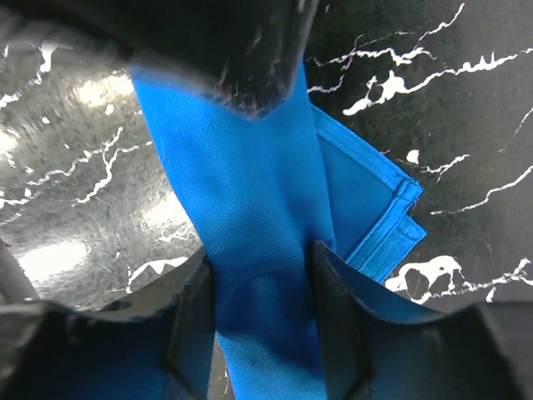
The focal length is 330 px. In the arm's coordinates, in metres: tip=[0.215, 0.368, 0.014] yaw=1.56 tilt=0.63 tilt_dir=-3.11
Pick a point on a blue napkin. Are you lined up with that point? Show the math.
Blue napkin: pixel (265, 187)
Where the gripper would land if it went straight down: (265, 246)
Gap right in the image ~ 0.001 m
Gap up in the image ~ 0.032 m
Image right, in the arm's axes = (cos(yaw), sin(yaw)) = (cos(1.56), sin(1.56)) = (0.011, 1.000)
Image up, in the arm's axes = (-sin(yaw), cos(yaw)) = (-1.000, 0.011)
Move = gap right * image right + gap up * image up = 0.001 * (0.011, 1.000) + 0.032 * (-1.000, 0.011) = (-0.032, 0.001) m
Target = tip + move = (0.215, 0.368) + (-0.032, 0.001) = (0.183, 0.369) m
Length of the move = sqrt((-0.032)**2 + 0.001**2) = 0.032 m
Lined up (within 0.02 m)? 0.032 >= 0.02, so no
